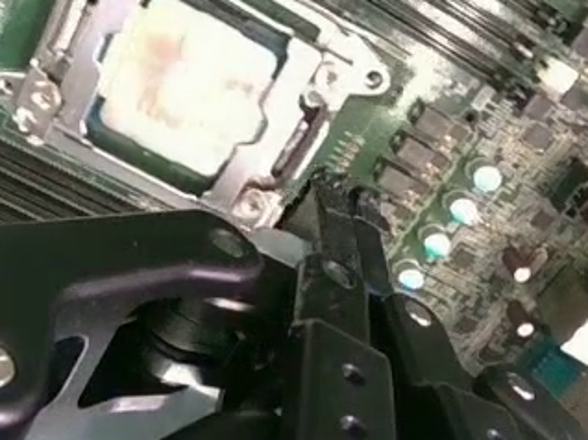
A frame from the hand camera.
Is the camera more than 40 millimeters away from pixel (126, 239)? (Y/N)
Y
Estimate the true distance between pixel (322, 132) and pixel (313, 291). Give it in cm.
11
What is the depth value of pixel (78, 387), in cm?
9
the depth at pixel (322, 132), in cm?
22
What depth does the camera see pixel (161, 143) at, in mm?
218
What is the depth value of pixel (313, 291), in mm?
113
